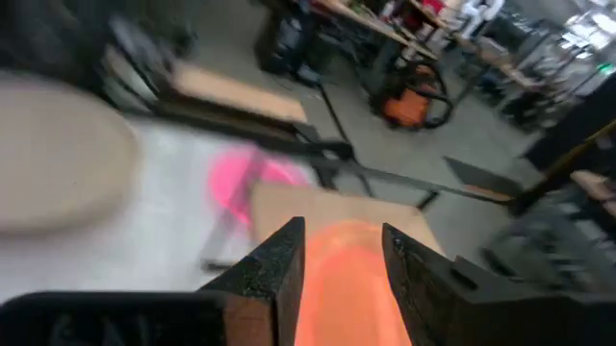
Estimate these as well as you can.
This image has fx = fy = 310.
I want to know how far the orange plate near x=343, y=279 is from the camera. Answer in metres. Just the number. 0.22
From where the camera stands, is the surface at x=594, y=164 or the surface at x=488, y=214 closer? surface at x=594, y=164
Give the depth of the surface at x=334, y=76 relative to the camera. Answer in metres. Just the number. 3.12
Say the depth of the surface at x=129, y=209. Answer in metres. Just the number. 0.33
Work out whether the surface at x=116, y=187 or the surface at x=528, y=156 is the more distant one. surface at x=528, y=156
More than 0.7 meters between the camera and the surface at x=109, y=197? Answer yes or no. no
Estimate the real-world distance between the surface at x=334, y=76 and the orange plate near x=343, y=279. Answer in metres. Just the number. 3.10
